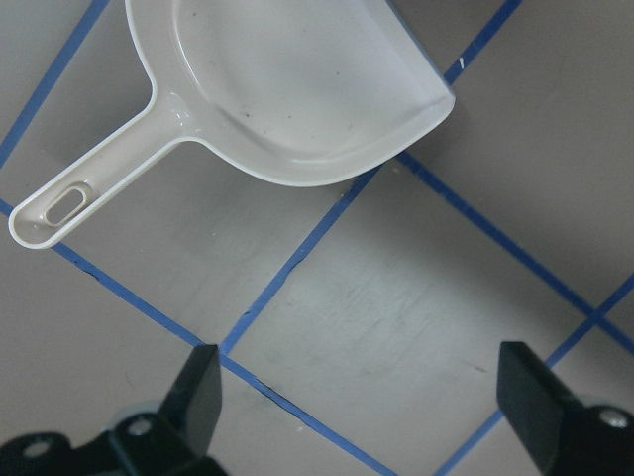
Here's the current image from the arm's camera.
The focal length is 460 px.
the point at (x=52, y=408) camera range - 0.423 meters
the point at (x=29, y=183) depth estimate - 0.374 meters
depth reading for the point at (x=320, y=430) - 0.431 meters
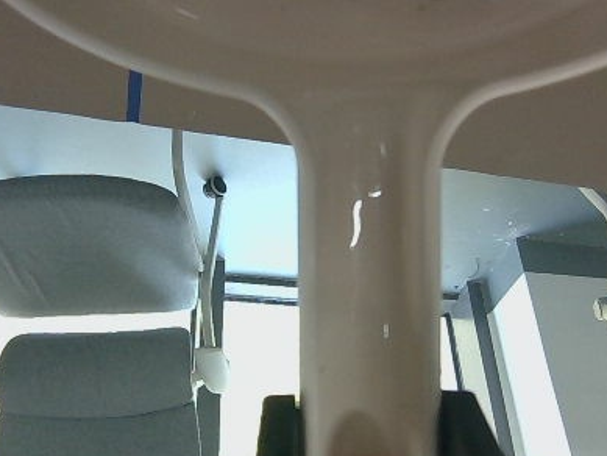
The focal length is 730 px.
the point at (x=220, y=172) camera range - 1.794 meters
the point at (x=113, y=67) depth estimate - 0.551 meters
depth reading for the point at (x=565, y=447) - 1.793 meters
